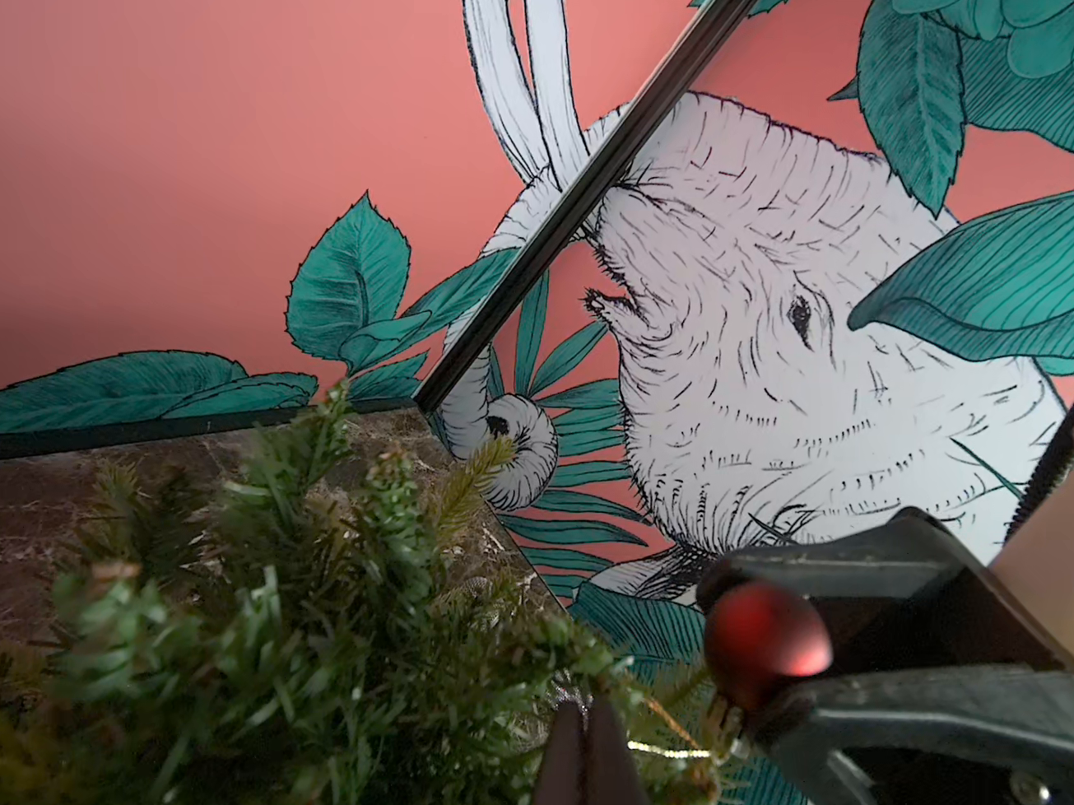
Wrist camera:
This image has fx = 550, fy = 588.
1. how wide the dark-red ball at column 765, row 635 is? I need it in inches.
Roughly 0.9 in.
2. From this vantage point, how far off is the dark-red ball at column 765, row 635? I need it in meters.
Roughly 0.105 m.
